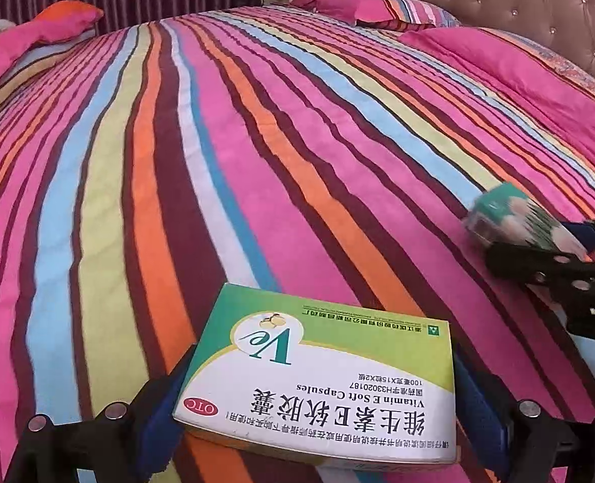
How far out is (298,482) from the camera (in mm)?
86

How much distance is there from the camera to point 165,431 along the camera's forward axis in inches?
2.83

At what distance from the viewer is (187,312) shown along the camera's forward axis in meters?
0.129

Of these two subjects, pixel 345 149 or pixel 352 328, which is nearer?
pixel 352 328

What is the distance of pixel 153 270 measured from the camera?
0.143 metres

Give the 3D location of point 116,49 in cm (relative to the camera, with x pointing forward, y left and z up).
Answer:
(52.6, 42.4, 45.0)

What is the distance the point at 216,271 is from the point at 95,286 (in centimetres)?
6.7

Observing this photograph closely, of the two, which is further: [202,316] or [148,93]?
[148,93]

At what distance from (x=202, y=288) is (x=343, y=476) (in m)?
0.100

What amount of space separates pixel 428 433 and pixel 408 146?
0.217 metres

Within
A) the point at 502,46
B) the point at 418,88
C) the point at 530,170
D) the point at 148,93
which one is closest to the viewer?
the point at 530,170

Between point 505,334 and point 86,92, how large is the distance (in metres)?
0.507

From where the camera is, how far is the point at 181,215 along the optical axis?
0.167m

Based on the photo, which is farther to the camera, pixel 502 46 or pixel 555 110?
pixel 502 46

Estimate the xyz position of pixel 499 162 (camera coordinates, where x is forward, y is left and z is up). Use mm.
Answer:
(241, -187, 79)

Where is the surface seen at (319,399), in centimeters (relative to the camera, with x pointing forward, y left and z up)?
(7.9, -0.6, -4.4)

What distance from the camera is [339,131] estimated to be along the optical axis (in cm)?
23.9

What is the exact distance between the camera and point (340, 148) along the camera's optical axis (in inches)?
8.68

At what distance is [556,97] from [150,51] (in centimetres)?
73.2

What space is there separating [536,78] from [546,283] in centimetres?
54.7

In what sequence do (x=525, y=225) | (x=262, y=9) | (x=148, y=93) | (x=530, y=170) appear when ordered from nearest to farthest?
(x=525, y=225) → (x=530, y=170) → (x=148, y=93) → (x=262, y=9)

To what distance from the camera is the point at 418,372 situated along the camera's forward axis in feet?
0.278

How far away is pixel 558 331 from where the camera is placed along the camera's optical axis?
0.126 m
